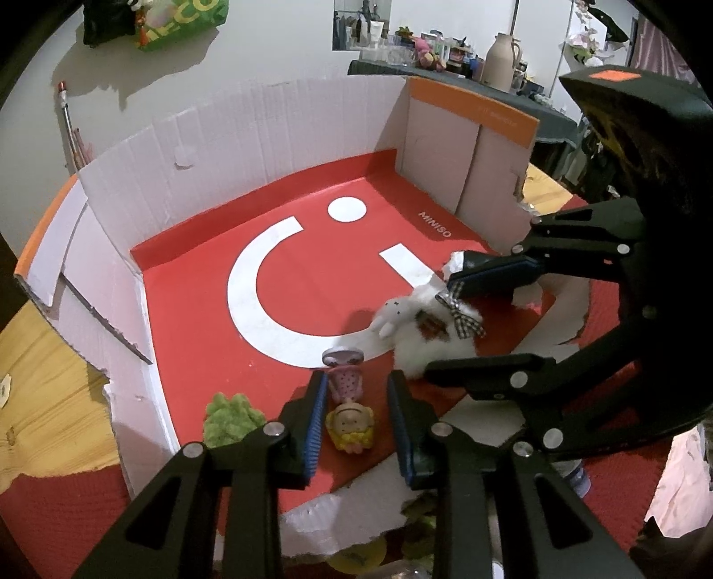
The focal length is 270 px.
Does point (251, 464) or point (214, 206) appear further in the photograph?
point (214, 206)

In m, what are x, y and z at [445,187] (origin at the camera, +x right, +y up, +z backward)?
(0.080, 0.110, -0.221)

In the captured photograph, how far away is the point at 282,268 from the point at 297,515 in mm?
152

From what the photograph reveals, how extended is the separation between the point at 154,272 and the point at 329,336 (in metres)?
0.154

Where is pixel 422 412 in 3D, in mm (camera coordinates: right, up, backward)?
(24, -37, -92)

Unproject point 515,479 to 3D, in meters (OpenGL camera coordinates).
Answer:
(0.042, -0.045, -0.054)

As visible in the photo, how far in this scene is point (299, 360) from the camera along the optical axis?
147 mm

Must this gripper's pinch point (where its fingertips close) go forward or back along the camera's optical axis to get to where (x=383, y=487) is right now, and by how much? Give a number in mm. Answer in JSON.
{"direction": "back", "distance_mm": 38}

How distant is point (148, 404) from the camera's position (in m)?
0.114

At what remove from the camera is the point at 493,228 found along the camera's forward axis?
201mm

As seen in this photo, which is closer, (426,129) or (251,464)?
(251,464)

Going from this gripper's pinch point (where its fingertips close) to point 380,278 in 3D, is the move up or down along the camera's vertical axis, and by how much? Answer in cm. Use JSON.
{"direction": "up", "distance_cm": 5.5}

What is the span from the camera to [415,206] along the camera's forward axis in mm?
229

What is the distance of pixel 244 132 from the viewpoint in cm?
15.5

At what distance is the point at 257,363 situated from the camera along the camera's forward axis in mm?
145

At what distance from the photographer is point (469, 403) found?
0.398ft

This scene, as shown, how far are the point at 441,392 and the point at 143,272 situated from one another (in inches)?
9.17

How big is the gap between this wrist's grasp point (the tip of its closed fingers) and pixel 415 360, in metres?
0.032

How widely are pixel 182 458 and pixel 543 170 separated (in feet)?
6.653

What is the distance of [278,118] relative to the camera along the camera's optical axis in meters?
0.161

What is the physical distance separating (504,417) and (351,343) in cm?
9.0

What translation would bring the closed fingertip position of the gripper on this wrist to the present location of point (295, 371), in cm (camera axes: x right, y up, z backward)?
(-3.3, 0.1, -1.3)

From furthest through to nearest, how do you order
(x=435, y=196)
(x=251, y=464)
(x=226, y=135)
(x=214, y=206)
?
(x=435, y=196) > (x=214, y=206) > (x=226, y=135) > (x=251, y=464)

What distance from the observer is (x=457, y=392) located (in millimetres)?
136

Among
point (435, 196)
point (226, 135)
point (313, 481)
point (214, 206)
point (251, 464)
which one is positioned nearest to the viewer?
point (251, 464)

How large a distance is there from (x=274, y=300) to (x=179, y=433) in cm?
10.2

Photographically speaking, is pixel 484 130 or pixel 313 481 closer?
pixel 313 481
